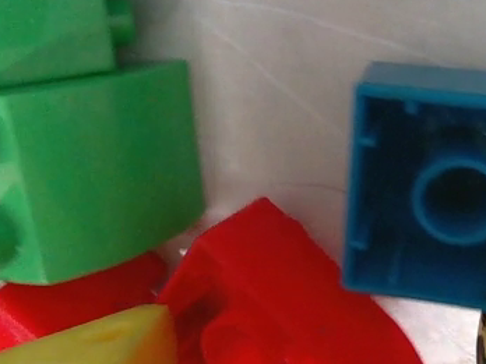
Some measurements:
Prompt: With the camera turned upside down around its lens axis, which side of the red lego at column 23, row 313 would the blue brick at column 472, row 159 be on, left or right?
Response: Left

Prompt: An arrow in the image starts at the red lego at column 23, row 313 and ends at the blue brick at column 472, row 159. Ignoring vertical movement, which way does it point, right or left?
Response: Right

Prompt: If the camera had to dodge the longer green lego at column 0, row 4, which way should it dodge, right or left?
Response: Right

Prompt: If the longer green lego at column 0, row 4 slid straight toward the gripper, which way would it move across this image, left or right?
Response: Right

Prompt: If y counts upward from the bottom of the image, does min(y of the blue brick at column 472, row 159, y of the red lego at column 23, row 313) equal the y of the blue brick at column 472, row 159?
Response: No

